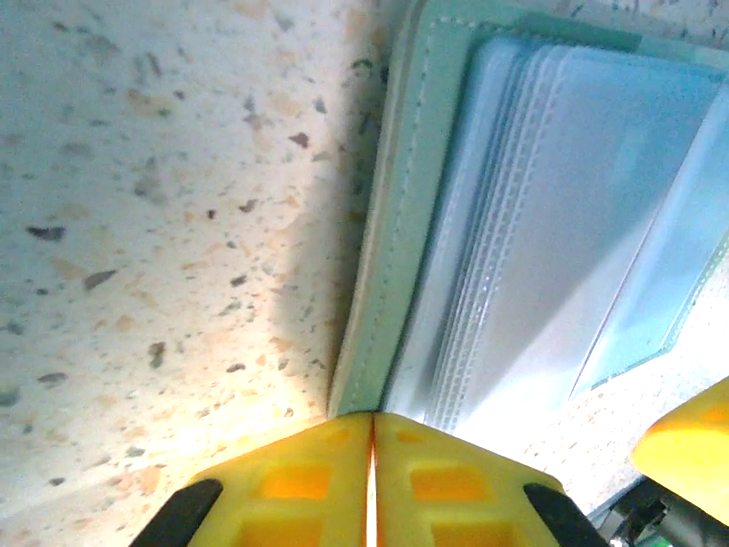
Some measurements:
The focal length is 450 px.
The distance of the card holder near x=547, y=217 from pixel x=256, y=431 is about 2.5 inches.
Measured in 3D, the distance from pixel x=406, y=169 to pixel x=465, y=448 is 1.8 inches.
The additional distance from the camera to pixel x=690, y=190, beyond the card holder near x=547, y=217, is 1.4 inches.
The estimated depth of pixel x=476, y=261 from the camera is 2.9 inches.
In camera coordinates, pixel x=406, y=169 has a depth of 2.5 inches.
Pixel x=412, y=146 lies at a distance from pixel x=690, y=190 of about 3.7 inches.
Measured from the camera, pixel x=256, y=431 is 3.1 inches away.
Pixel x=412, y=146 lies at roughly 2.4 inches from the camera.
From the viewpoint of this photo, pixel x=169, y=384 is 2.6 inches away.
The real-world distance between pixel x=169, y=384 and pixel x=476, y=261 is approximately 2.0 inches.
